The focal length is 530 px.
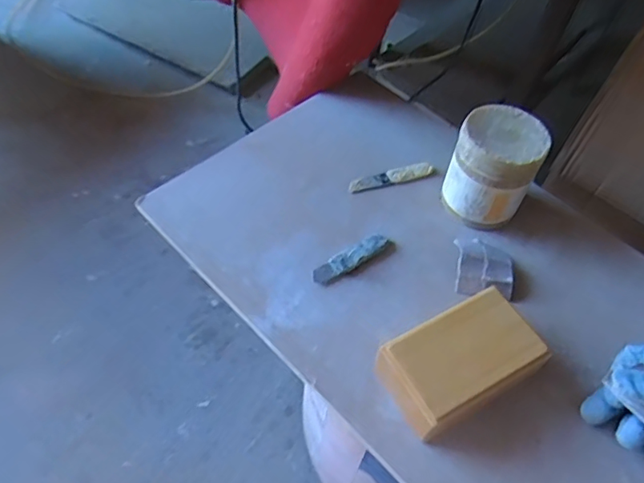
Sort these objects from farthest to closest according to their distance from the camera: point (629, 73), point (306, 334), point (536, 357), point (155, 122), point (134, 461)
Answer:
point (155, 122) → point (134, 461) → point (629, 73) → point (306, 334) → point (536, 357)

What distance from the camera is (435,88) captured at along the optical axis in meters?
1.085

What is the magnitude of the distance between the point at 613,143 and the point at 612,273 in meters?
0.208

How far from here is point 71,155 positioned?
113.2 cm

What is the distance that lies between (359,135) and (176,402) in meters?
0.510

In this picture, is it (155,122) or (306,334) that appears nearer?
(306,334)

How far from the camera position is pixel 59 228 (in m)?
1.039

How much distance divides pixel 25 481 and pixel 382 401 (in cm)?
61.9

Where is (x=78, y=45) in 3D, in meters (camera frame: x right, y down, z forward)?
(-0.650, -0.524, 1.400)

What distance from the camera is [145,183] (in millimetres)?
1102

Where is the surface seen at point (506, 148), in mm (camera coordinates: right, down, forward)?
(178, -90, 507)

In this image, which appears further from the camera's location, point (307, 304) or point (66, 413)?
point (66, 413)

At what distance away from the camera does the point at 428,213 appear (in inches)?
23.12

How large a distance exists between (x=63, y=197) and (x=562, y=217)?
3.110 feet

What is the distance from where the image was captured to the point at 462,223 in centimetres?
57.2

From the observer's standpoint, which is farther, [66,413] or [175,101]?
[175,101]

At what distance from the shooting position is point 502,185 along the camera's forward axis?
51.6cm

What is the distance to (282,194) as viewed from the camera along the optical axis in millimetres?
593

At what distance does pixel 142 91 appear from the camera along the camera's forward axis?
1316 millimetres

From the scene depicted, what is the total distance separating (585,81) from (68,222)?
121.7 centimetres

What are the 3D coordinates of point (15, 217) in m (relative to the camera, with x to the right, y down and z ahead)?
(-0.616, -0.048, 1.056)

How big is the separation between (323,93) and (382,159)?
141mm

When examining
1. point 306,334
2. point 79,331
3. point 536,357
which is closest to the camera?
point 536,357
